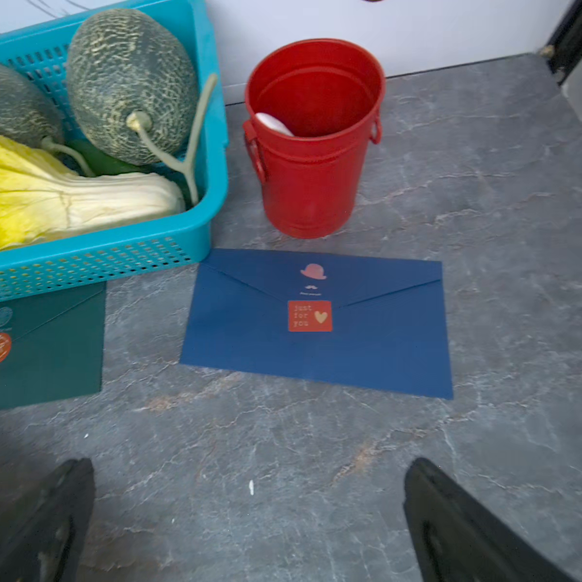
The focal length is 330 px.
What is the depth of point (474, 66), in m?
0.368
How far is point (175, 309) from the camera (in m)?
0.309
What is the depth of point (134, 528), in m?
0.245
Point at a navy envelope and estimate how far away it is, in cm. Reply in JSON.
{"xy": [315, 328], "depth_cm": 28.1}
